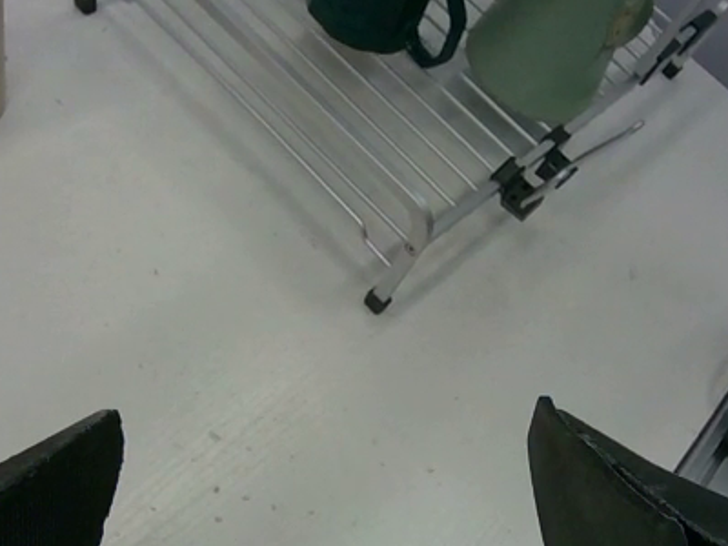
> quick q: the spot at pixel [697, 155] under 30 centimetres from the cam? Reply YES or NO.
NO
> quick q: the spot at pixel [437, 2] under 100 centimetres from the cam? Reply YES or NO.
YES
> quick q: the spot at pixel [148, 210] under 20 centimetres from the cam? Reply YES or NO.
NO
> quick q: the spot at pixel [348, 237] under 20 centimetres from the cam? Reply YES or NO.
NO
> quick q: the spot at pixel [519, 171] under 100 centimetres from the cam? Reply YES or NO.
YES
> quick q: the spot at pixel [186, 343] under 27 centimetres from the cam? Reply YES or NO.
NO
